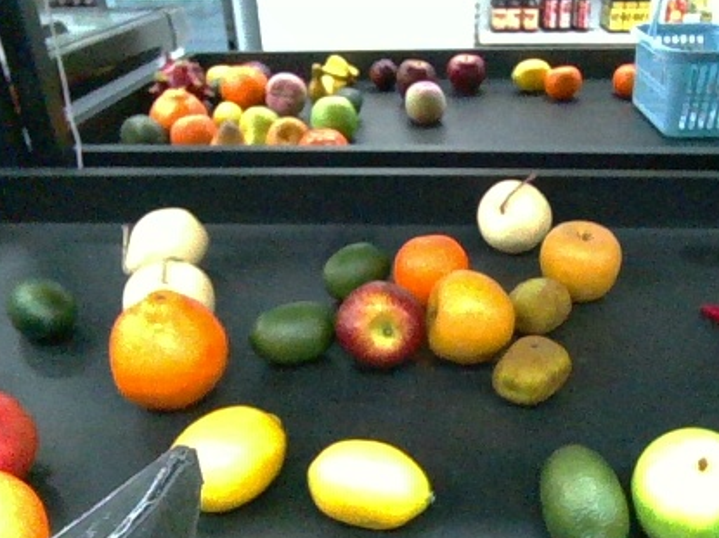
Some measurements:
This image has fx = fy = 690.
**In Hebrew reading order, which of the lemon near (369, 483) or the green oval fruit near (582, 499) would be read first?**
the green oval fruit

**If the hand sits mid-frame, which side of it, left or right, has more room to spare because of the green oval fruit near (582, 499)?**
left

